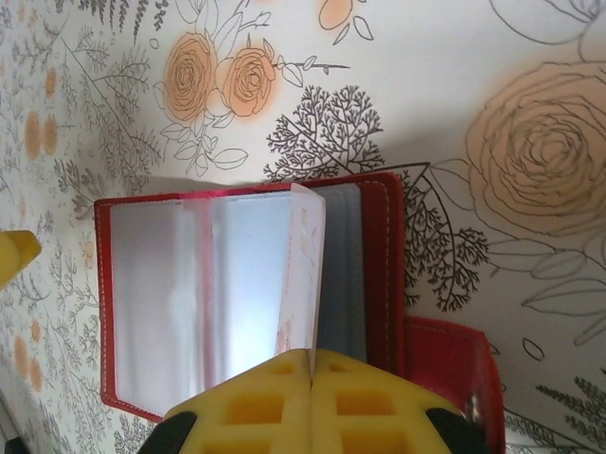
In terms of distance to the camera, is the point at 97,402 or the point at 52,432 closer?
the point at 97,402

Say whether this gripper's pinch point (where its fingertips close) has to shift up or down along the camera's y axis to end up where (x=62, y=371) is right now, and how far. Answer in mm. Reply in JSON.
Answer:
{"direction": "down", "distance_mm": 73}

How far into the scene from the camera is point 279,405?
7.0 centimetres

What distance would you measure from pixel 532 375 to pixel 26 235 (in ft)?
0.827

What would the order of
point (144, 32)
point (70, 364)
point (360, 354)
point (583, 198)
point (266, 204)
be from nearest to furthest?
point (583, 198)
point (360, 354)
point (266, 204)
point (144, 32)
point (70, 364)

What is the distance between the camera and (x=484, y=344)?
0.092 metres

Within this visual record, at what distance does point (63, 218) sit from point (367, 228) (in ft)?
0.814

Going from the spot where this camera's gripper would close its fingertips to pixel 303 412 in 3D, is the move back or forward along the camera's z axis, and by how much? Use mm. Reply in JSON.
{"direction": "back", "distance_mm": 30}

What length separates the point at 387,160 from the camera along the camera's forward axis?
0.108 metres

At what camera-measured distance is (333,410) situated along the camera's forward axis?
0.209 ft

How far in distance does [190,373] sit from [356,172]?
113 millimetres

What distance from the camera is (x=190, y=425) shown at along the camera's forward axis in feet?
0.196

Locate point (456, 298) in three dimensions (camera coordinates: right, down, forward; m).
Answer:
(0.040, 0.019, 0.097)

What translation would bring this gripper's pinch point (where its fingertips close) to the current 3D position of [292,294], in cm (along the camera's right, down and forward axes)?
(-0.6, -1.4, 2.4)

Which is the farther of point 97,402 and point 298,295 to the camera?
point 97,402

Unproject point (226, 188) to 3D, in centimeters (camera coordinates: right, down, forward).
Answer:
(-3.3, -1.6, 15.2)

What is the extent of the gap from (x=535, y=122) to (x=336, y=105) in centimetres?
5.7

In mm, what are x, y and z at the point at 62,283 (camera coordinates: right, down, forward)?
(-179, 42, 269)

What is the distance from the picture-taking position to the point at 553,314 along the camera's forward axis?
0.275ft

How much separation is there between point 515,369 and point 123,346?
0.599ft

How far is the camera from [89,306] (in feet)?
0.790

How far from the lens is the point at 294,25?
12.8 cm

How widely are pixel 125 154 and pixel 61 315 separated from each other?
152mm

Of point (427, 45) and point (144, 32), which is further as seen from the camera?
point (144, 32)

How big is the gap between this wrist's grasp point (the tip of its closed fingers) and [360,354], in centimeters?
2.2

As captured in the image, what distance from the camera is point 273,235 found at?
13.0 centimetres

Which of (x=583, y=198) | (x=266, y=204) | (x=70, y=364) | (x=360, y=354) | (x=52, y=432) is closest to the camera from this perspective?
(x=583, y=198)
